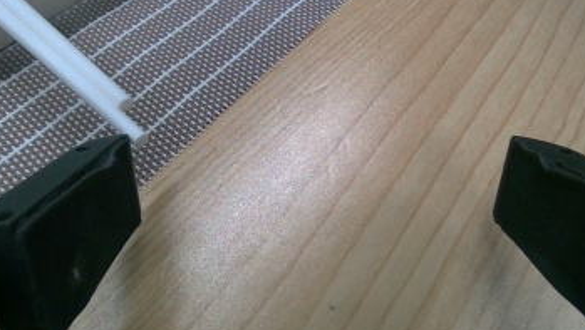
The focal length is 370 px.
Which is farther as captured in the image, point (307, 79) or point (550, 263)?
point (307, 79)

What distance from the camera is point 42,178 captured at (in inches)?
2.55

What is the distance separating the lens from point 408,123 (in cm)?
12.2

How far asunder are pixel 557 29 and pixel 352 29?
0.277 feet

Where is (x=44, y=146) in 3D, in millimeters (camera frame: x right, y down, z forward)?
(-77, -6, 112)

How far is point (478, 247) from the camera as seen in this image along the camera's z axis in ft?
0.344

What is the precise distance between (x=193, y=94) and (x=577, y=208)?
0.107m

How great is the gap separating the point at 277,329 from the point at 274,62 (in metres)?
0.086

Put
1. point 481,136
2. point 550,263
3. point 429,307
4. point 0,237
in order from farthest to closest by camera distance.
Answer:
point 481,136
point 429,307
point 550,263
point 0,237

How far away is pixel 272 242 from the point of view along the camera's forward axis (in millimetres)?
103

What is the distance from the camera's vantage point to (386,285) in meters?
0.100

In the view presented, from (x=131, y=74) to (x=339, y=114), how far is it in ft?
0.239

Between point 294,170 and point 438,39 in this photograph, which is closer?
point 294,170

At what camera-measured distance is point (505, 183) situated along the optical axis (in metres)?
0.086

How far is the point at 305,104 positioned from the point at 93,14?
0.292 feet

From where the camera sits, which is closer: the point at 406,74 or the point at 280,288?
the point at 280,288

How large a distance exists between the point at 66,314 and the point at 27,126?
0.078 meters

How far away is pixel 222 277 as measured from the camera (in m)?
0.099

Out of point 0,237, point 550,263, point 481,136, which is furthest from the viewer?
point 481,136

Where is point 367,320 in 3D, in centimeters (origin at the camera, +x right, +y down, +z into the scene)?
(2.0, 4.1, 9.6)

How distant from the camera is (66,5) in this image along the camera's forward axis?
0.132 m

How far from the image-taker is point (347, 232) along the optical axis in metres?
0.105

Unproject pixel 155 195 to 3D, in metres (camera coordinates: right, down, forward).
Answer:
(-0.040, 0.009, 0.107)
